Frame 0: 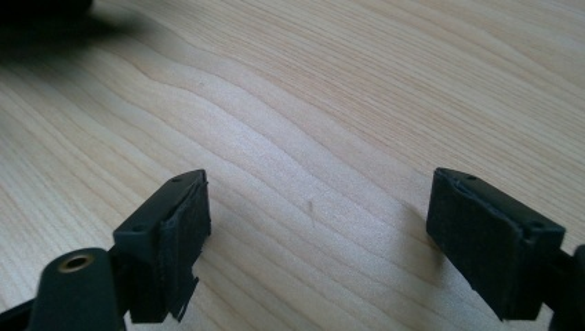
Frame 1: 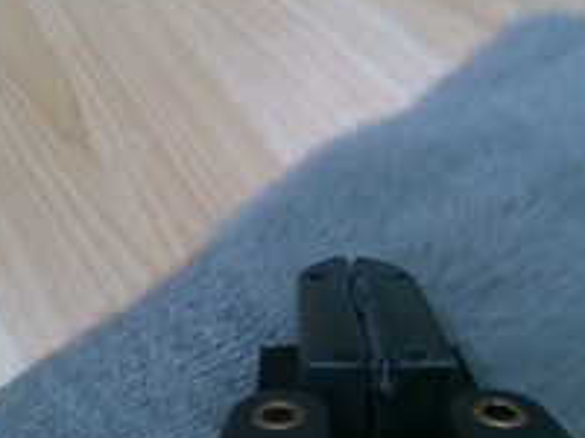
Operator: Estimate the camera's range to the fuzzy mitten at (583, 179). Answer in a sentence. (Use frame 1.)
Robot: The camera is 14.1 centimetres from the fuzzy mitten at (583, 179).
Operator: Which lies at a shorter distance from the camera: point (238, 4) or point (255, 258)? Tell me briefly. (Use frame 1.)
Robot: Looks like point (255, 258).
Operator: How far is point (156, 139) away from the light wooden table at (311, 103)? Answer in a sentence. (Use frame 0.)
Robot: The distance is about 6.6 centimetres.
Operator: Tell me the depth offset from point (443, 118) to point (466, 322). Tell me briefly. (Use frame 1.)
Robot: Around -4.0 centimetres, I think.
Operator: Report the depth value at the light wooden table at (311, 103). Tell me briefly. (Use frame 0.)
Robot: 13.1 centimetres, roughly.
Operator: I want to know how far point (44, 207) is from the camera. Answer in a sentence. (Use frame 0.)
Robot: It's about 10.7 centimetres away.
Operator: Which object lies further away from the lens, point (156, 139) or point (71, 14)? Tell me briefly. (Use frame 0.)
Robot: Probably point (71, 14).
